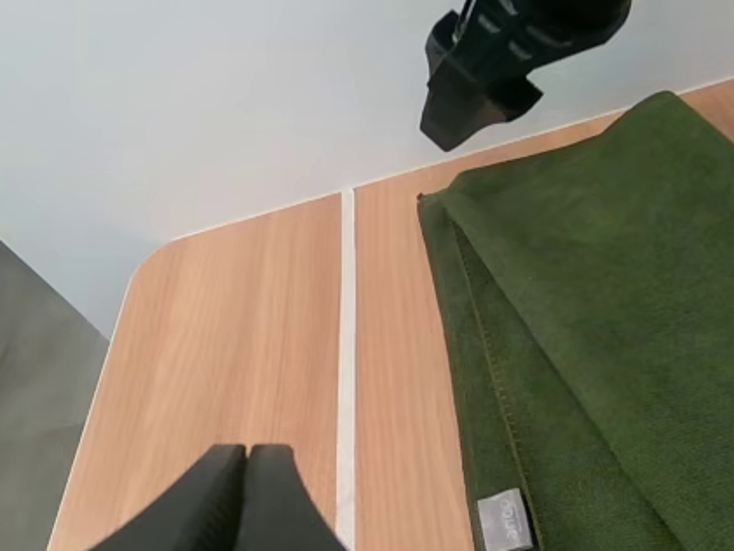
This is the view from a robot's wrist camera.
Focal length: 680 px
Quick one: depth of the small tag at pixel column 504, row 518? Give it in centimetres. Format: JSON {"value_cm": 35.1}
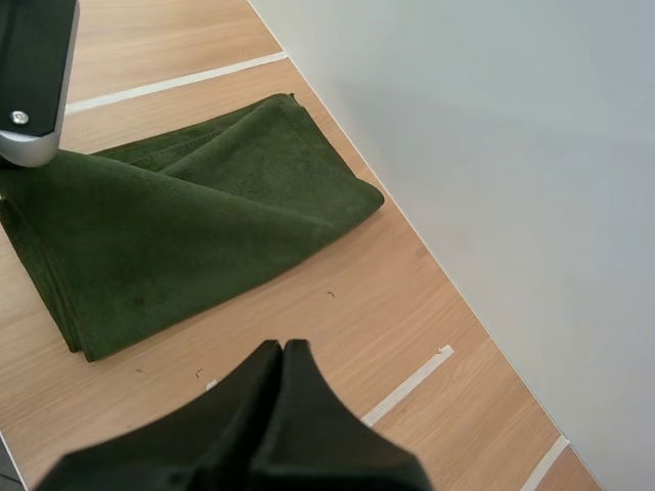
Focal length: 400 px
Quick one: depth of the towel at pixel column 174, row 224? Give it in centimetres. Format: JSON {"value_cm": 39.1}
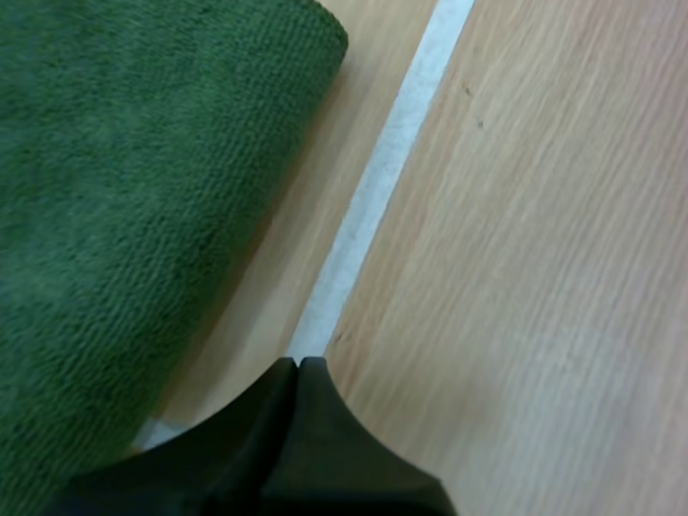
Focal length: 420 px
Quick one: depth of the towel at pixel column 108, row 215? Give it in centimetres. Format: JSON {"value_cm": 11.1}
